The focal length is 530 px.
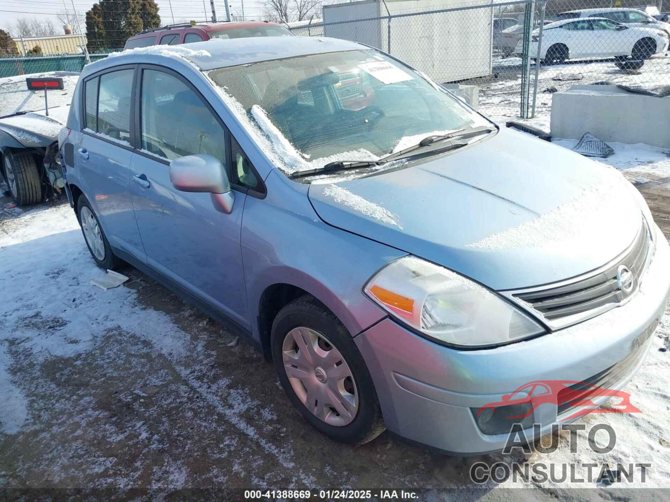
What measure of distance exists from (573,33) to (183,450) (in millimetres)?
17771

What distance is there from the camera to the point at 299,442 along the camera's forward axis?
2.57 m

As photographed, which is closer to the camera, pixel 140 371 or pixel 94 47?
pixel 140 371

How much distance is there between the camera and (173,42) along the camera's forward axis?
30.7 feet

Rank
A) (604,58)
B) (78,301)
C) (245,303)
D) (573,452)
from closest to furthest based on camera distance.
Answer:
(573,452)
(245,303)
(78,301)
(604,58)

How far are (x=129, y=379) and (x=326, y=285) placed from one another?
5.65ft

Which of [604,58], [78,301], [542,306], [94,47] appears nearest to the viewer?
[542,306]

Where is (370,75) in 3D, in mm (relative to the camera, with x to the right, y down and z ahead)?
(217, -1085, 3285)

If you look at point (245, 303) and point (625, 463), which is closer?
point (625, 463)

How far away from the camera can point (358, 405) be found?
7.40 ft

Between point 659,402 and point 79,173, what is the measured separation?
4.30m

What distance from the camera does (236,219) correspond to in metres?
2.64

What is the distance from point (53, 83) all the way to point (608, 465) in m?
7.43

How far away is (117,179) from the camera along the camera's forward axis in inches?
145

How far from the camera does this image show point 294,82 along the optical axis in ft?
9.84

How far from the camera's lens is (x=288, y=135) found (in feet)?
8.90

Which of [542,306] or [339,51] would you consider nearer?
[542,306]

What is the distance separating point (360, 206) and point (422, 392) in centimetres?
81

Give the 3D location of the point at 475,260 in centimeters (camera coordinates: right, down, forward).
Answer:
(53, 4, 200)

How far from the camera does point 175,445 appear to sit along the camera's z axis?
8.64 ft

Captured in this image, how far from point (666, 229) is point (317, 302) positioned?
352 cm

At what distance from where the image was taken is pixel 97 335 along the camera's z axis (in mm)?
3766

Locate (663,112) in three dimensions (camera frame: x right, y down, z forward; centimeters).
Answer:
(403, -170, 653)
